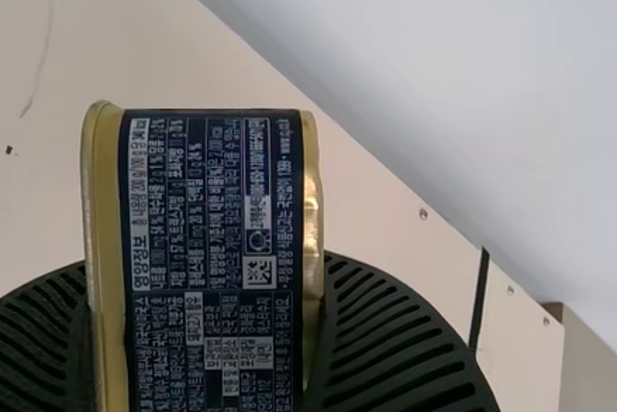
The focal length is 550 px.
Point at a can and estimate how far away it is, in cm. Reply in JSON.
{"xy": [202, 202], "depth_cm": 10.8}
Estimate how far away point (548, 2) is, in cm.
48.4
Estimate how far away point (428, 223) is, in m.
0.77
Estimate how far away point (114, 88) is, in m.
0.47
